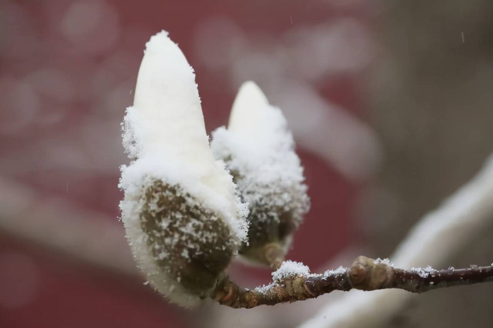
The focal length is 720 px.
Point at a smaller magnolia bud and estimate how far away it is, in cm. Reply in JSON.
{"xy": [262, 174], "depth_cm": 15.9}
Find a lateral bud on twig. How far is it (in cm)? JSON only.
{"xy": [370, 274], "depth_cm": 11.7}
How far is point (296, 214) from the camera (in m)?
0.166
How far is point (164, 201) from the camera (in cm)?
12.4
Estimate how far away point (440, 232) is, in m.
0.195
